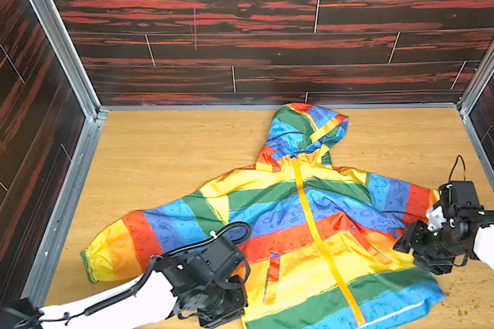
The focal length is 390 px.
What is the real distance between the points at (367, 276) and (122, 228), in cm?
59.6
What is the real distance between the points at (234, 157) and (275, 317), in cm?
45.1
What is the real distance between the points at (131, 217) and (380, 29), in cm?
80.3
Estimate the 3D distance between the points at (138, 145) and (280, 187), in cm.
44.8
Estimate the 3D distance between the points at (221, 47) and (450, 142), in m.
0.712
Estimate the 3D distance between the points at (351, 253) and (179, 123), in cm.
62.6
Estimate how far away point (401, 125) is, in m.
1.189
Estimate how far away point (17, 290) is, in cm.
89.4
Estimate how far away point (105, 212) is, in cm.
99.8
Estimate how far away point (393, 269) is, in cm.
87.8
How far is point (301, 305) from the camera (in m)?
0.842
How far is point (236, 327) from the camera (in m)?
0.813
